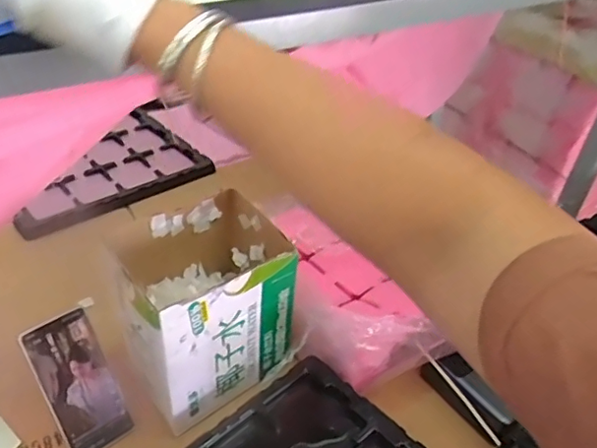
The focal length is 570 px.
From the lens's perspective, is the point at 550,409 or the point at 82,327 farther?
the point at 82,327

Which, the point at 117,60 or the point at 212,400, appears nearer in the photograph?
the point at 117,60

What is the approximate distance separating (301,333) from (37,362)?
12.22 inches

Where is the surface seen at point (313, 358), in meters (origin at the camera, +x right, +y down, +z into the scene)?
(0.018, 0.169, 0.706)

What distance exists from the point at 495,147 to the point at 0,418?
184.6cm

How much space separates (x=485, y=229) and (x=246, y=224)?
1.454 feet

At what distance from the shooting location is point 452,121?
80.04 inches

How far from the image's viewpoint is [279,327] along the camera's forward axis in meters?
0.706

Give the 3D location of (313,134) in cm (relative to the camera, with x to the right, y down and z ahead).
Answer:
(0.9, -5.4, 35.2)

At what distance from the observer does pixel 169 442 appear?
2.242 feet

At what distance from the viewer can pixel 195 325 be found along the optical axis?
0.580 m

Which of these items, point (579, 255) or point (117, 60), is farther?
point (117, 60)

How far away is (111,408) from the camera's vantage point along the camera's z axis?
25.45 inches

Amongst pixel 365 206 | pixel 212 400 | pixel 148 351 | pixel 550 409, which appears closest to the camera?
pixel 550 409

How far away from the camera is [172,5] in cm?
36.1

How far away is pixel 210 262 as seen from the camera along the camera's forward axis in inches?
29.88

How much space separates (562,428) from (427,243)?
0.116 metres

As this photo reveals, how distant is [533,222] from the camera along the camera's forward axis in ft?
0.994

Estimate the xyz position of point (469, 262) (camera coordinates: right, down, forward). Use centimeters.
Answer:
(9.3, 2.1, 31.6)

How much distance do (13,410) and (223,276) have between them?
0.313 m

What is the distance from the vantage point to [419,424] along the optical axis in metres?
0.705

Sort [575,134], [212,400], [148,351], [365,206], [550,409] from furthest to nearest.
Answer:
1. [575,134]
2. [212,400]
3. [148,351]
4. [365,206]
5. [550,409]

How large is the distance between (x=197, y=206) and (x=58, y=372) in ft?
0.824
